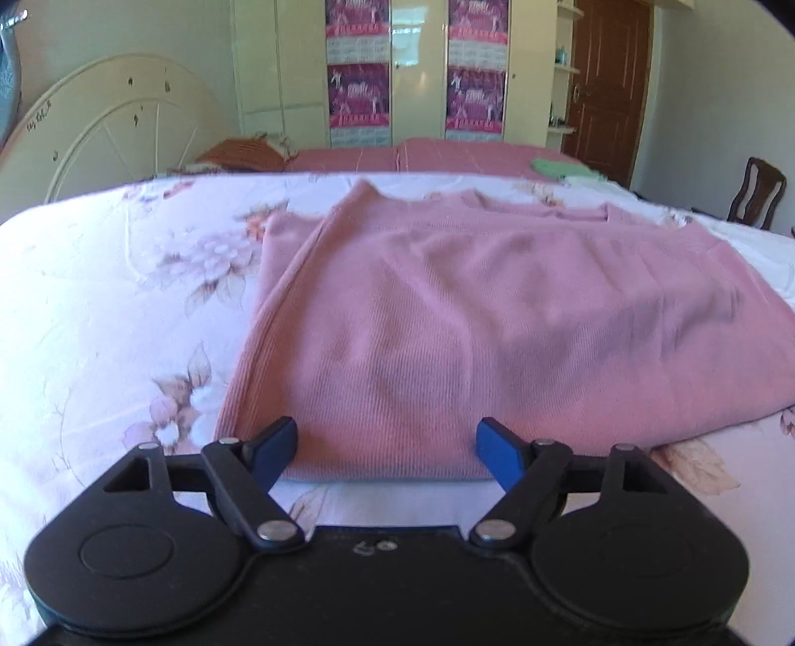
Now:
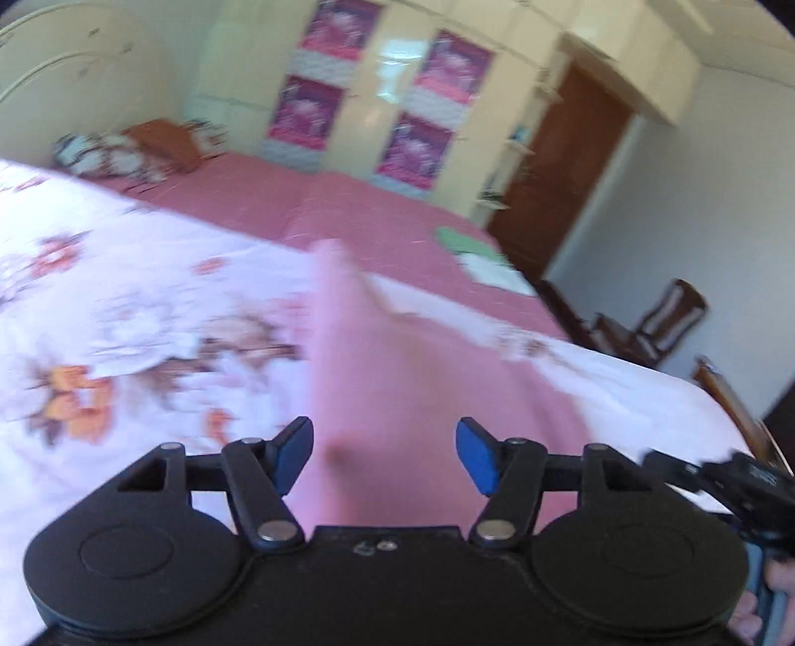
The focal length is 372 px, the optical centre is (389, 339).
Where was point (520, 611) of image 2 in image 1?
on the gripper
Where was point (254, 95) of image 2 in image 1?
[302, 94]
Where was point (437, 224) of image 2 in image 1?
[528, 158]
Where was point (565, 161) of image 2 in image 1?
[610, 70]
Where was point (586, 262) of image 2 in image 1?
[662, 162]
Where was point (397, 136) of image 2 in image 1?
[453, 91]
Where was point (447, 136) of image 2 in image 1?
[499, 77]
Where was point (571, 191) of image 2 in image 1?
[626, 98]
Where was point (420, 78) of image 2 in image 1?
[452, 31]
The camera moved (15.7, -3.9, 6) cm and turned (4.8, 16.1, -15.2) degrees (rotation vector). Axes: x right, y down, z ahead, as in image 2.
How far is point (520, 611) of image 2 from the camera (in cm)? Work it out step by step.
In image 1: it moves with the camera, so can't triangulate
Depth: about 4.1 cm
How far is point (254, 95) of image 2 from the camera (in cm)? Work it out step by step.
In image 1: (302, 94)
Lens distortion: too large to triangulate
Depth: about 183.7 cm
